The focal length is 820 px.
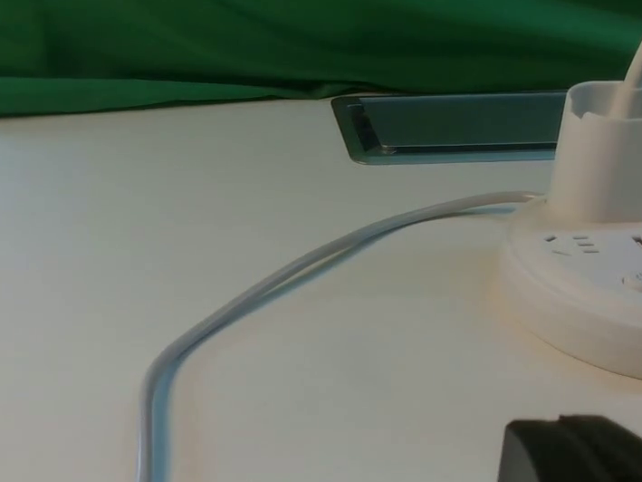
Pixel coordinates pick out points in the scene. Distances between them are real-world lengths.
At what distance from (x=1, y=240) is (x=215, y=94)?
0.223m

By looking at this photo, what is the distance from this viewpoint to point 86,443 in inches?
12.80

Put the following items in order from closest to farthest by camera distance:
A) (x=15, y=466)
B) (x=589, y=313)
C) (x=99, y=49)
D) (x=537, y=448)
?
(x=537, y=448) → (x=15, y=466) → (x=589, y=313) → (x=99, y=49)

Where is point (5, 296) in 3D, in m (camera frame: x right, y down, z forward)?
(-0.161, 0.028, 0.407)

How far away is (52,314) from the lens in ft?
1.298

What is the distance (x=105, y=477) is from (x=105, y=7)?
368 millimetres

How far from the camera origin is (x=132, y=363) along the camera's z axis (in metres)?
0.368

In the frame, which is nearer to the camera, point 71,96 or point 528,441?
point 528,441

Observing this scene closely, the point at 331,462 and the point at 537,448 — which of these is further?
the point at 331,462

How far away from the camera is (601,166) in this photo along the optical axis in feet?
1.340

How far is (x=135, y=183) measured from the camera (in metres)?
0.511

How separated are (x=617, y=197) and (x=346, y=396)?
17.1 centimetres

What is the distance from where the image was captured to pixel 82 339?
381mm

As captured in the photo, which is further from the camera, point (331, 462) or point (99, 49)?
point (99, 49)

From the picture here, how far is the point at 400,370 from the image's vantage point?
37.1cm

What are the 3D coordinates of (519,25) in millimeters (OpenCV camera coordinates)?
(142, -155, 615)

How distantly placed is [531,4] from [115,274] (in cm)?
37.1

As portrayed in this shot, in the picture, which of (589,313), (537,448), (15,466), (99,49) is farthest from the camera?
(99,49)

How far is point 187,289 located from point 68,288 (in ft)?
0.205

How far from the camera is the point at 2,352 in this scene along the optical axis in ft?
1.216

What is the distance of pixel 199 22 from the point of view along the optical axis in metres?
0.594

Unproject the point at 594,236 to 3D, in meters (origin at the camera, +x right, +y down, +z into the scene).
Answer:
(0.131, -0.002, 0.410)

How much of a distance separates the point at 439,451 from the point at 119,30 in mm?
392
